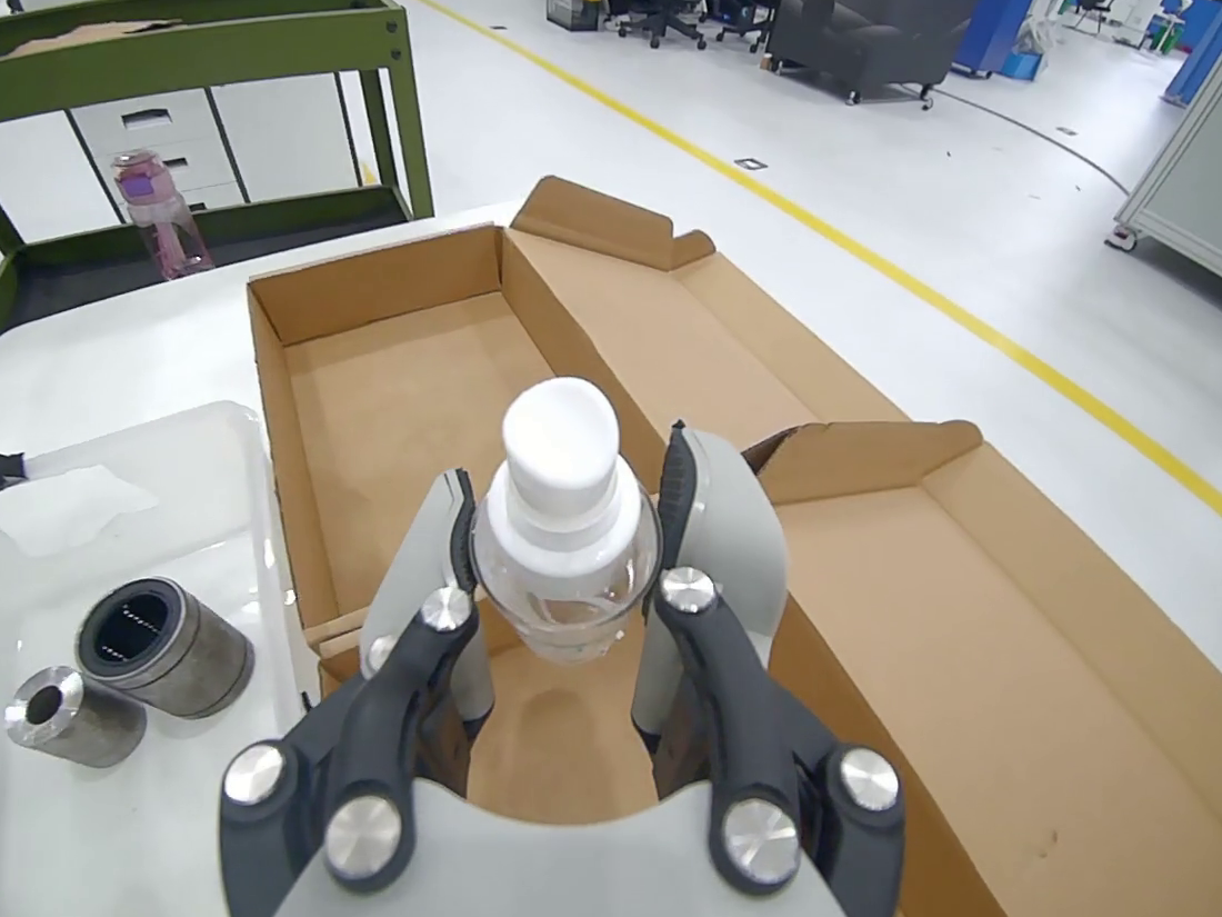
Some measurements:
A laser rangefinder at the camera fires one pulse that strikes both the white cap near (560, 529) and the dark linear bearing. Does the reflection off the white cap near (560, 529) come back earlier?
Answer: yes
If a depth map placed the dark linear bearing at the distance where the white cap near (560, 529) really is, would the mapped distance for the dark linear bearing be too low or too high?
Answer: too low
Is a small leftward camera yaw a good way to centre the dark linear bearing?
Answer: yes
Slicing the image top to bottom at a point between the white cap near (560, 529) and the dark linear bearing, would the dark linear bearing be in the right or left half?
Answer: left
